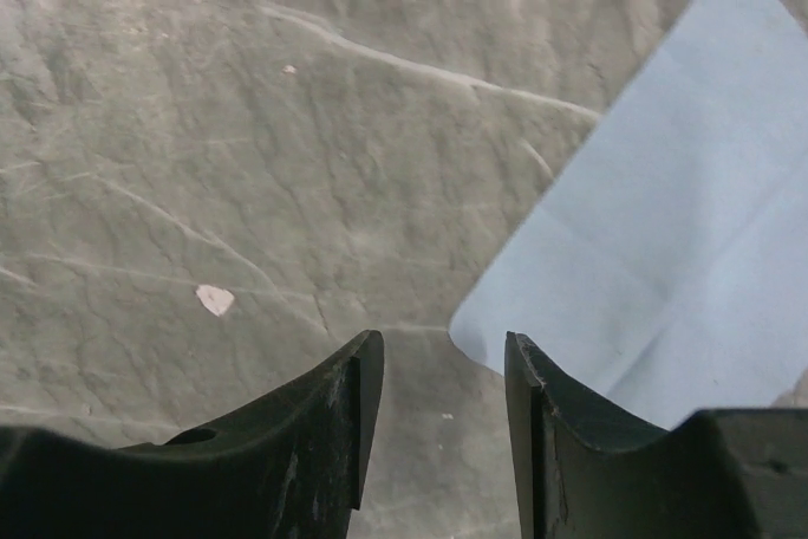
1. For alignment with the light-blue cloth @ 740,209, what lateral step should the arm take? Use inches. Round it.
4 in right
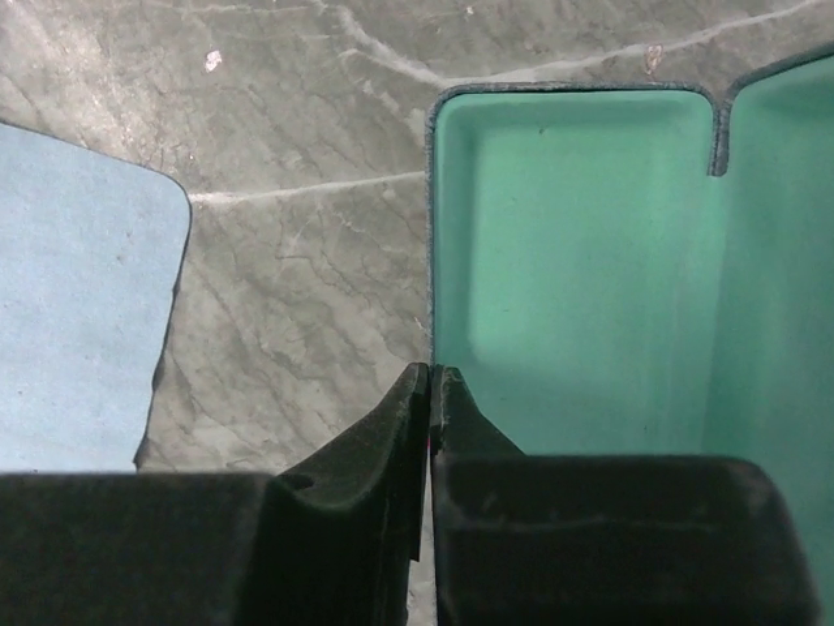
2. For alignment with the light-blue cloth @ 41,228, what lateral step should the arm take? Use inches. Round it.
4 in left
